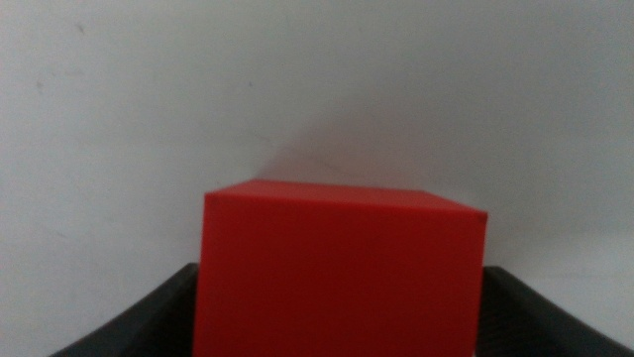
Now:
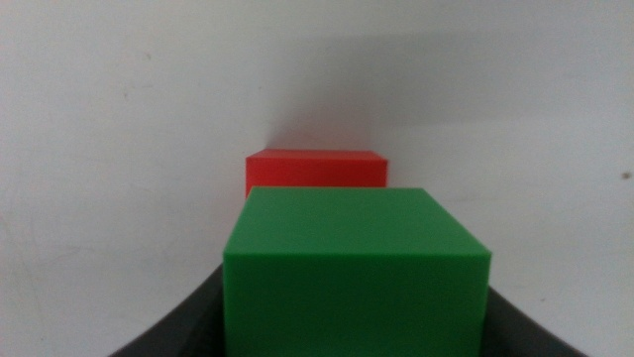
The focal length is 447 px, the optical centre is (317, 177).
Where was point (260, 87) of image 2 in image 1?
[249, 84]
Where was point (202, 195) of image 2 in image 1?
[147, 248]
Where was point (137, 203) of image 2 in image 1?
[44, 255]
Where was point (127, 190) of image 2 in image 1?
[30, 234]
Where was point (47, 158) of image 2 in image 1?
out of view
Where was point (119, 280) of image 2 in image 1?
out of view
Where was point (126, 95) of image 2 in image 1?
[40, 85]
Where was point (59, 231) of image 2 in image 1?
out of view
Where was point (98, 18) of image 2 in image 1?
out of view
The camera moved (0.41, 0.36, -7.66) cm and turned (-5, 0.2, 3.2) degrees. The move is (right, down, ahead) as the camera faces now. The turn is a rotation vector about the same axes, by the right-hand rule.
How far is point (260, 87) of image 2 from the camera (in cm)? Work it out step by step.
In image 1: (249, 84)
Lens distortion: small
With the camera's turn undone = (249, 84) rotated by (5, -0.2, -3.2) degrees = (240, 47)
Parallax in y = 47 - 87 = -40 px
Pixels from centre = 47 - 177 = -130 px
Depth = (focal length · move down - pixels from centre · move ahead) / parallax = (447 · 0.36 - (-130) · (-7.66)) / (-40) = (160.92 - 995.8) / (-40) = -834.88 / (-40) = 20.9 cm
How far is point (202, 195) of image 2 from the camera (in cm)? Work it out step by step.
In image 1: (147, 248)
Lens distortion: small
With the camera's turn undone = (147, 248) rotated by (5, -0.2, -3.2) degrees = (150, 218)
Parallax in x = 150 - 202 = -52 px
Pixels from centre = 150 - 317 = -167 px
Depth = (focal length · move right - pixels from centre · move ahead) / parallax = (447 · 0.41 - (-167) · (-7.66)) / (-52) = (183.27 - 1279.22) / (-52) = -1095.95 / (-52) = 21.1 cm
